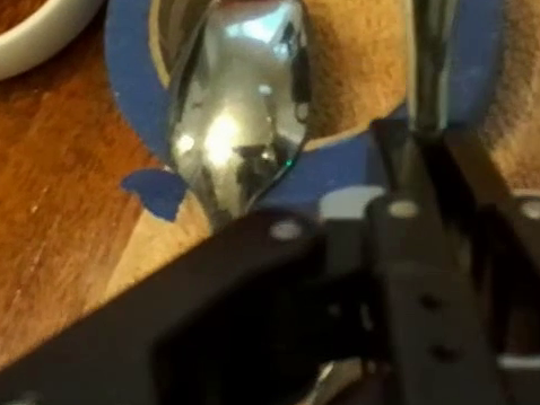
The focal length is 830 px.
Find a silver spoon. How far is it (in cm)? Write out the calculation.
Pixel: (243, 70)
Opposite edges: (171, 107), (308, 107)
Span in the image = 308 - 171 = 137 px
Physical span ≈ 3.6 cm
Distance = focal length × physical span / span in the image = 830 × 3.6 / 137 = 21.8 cm
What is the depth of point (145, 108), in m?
0.22
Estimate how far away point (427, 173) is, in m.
0.14
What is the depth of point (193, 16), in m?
0.25
